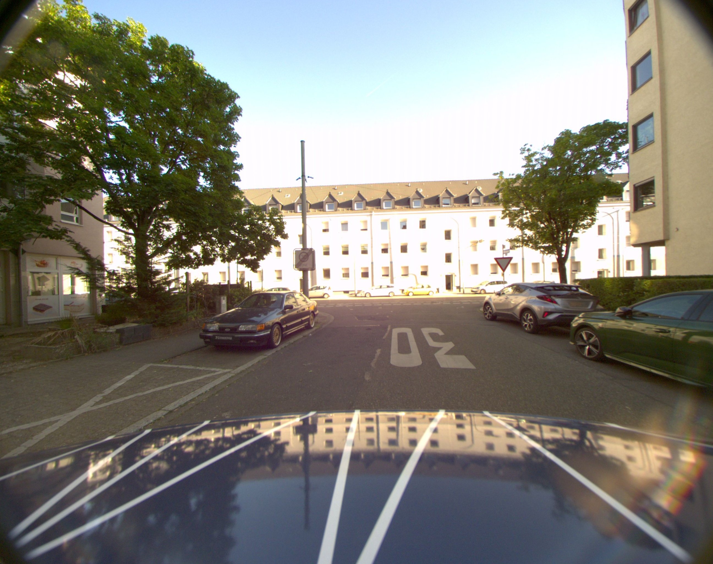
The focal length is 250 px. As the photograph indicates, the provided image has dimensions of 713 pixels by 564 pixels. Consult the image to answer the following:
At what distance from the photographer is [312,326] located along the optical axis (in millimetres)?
9201

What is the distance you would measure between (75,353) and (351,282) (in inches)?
1104

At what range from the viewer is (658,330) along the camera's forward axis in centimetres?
364

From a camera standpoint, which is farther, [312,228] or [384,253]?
[384,253]

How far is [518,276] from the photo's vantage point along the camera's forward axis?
3215 centimetres

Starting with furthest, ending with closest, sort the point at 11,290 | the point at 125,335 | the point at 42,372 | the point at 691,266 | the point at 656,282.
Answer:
the point at 11,290 → the point at 691,266 → the point at 656,282 → the point at 125,335 → the point at 42,372

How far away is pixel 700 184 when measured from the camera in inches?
360

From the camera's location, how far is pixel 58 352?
5434 mm

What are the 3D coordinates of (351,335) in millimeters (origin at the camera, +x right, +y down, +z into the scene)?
(-196, 1659, 8183)

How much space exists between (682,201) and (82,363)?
778 inches

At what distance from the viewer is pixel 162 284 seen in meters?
7.41

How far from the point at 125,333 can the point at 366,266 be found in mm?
27543

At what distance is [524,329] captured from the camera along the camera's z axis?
7.39m

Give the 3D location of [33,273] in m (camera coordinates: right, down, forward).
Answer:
(-14.29, -0.49, 11.03)

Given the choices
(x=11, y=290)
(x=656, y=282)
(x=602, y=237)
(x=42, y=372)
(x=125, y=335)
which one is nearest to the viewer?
(x=42, y=372)

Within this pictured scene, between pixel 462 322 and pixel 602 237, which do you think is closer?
pixel 462 322

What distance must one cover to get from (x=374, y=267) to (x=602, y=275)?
29.3 meters

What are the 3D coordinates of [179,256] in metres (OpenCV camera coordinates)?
(-9.41, -1.48, 13.19)

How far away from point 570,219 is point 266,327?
17.1m

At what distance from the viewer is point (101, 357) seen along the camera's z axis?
5.87 meters

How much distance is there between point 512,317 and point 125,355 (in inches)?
429

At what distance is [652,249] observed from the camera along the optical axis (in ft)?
41.4

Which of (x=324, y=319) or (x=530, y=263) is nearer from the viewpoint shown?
(x=324, y=319)
